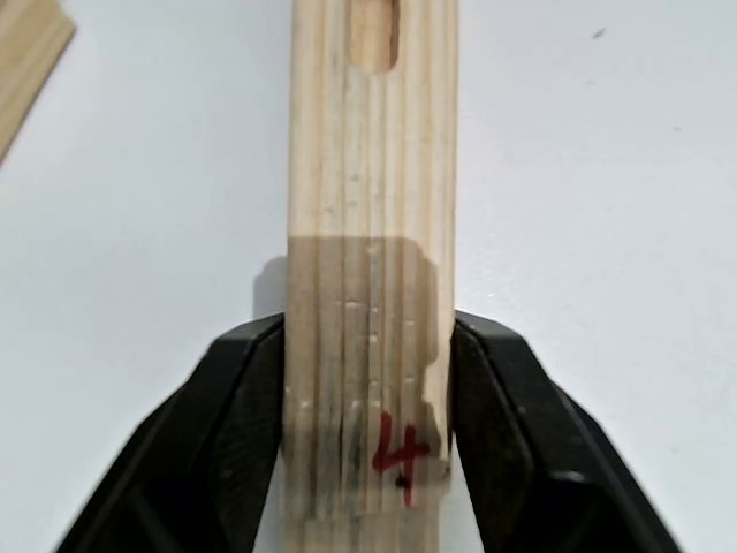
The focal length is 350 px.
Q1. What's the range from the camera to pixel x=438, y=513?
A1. Looks like 3.3 in.

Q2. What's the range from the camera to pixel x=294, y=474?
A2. Looks like 3.2 in.

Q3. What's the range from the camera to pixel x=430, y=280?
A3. Looks like 3.3 in.

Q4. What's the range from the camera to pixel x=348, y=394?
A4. Looks like 3.2 in.

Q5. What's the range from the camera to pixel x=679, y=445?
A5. Looks like 4.0 in.

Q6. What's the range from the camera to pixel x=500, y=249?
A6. Looks like 4.2 in.

